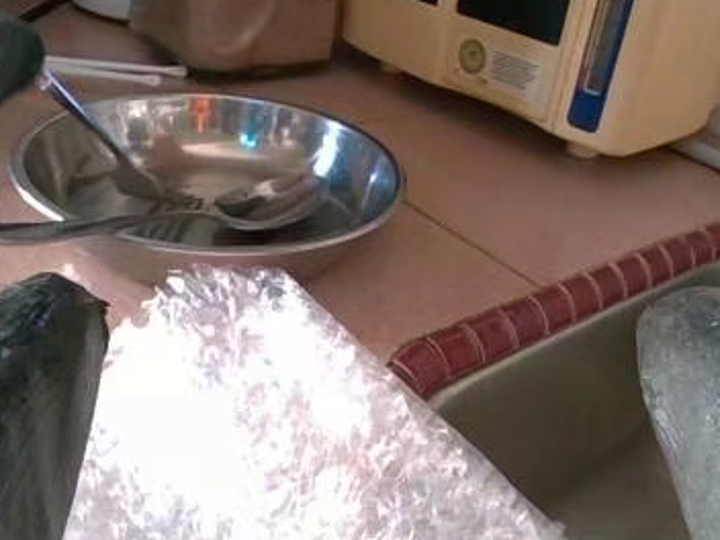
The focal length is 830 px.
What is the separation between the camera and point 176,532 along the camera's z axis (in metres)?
0.182

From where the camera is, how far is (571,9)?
43.0 cm

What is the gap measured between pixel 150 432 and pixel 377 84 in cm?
39.6

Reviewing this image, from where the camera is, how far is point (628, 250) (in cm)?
40.4

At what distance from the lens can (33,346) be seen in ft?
0.255

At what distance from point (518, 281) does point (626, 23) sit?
15.0 cm

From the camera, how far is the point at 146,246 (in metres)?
0.286

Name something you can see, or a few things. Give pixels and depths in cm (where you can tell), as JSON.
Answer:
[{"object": "fork", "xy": [158, 228]}, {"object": "spoon", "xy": [271, 203], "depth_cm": 36.5}]

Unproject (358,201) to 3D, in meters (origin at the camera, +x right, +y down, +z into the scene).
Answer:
(-0.001, -0.030, 0.365)

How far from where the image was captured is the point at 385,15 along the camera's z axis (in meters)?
0.528

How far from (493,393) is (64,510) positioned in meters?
0.263

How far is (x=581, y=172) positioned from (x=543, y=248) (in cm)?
10.0

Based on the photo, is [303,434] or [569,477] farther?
[569,477]

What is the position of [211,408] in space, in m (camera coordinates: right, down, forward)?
(-0.038, 0.035, 0.208)

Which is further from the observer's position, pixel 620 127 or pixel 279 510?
pixel 620 127

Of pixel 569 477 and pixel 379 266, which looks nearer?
pixel 379 266

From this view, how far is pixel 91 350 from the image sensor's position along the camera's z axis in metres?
0.091

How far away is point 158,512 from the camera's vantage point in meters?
0.186
